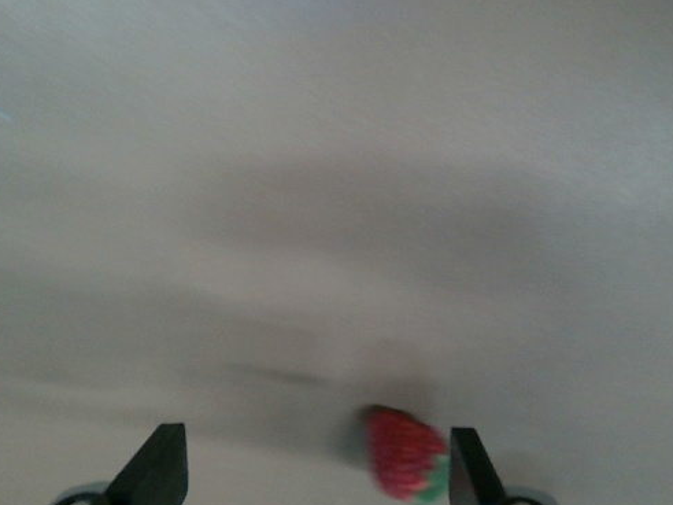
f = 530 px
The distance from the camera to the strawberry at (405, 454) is 205 mm.
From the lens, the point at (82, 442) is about 215 mm away.
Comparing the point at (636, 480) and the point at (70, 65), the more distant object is the point at (636, 480).
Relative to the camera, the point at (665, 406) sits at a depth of 234 mm.
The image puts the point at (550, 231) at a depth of 207 mm.
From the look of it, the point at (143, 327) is 205 mm from the camera.
